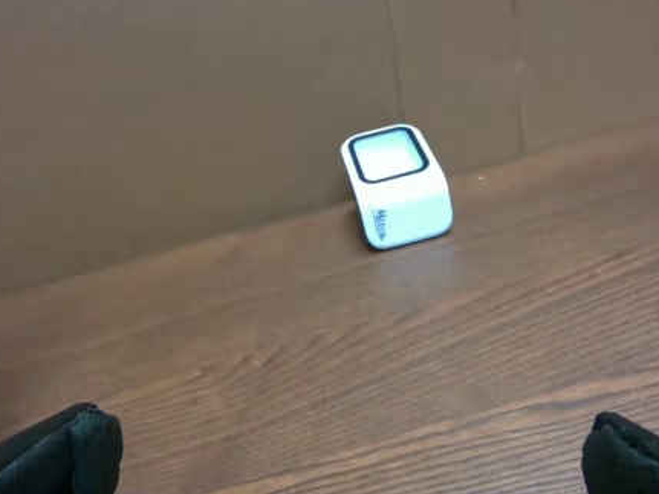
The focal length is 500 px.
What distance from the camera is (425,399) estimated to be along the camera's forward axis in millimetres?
320

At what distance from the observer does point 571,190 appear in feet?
1.715

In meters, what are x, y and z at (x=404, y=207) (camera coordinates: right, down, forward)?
(0.073, -0.038, 0.484)

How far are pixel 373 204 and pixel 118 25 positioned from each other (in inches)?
13.18

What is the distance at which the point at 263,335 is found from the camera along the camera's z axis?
425 millimetres

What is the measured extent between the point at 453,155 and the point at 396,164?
0.522 ft

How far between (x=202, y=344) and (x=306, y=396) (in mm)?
130

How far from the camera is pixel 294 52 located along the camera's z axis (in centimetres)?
56.3

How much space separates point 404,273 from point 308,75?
26.7 centimetres

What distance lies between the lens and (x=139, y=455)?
0.337 m

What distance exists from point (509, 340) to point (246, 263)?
0.984 feet

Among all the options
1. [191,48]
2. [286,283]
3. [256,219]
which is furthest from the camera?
[256,219]

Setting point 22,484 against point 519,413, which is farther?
point 519,413

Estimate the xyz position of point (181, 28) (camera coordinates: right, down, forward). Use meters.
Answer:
(-0.159, -0.235, 0.543)

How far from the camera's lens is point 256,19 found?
545mm

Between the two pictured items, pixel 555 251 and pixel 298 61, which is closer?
pixel 555 251

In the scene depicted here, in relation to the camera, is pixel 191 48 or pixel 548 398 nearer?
pixel 548 398

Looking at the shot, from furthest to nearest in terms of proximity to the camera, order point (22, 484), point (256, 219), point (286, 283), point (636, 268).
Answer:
1. point (256, 219)
2. point (286, 283)
3. point (636, 268)
4. point (22, 484)

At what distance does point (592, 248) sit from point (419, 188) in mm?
163

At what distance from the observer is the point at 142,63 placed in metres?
0.557

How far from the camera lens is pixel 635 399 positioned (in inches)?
11.08

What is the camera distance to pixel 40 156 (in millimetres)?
595

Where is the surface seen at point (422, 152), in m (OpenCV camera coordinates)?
(0.096, -0.097, 0.510)
